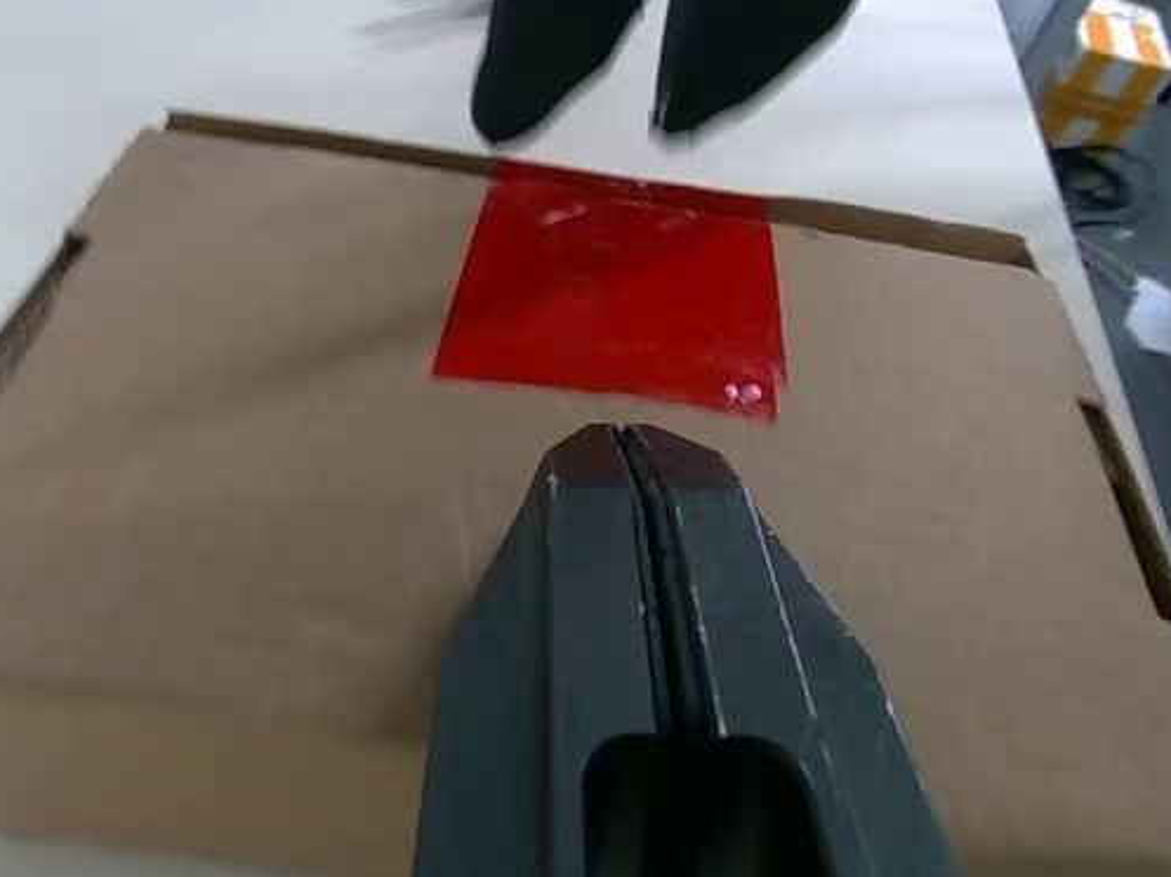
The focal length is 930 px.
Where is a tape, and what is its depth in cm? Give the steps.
Location: (613, 288)
Endpoints: (462, 269), (777, 311)
Size in the image = √((777 - 462)² + (311 - 269)²) = 318 px
True size ≈ 4.4 cm
Distance from the camera = focal length · true size / size in the image = 930 · 4.4 / 318 = 12.9 cm
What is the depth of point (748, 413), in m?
0.116
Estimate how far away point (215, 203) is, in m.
0.134
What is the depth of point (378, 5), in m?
0.289
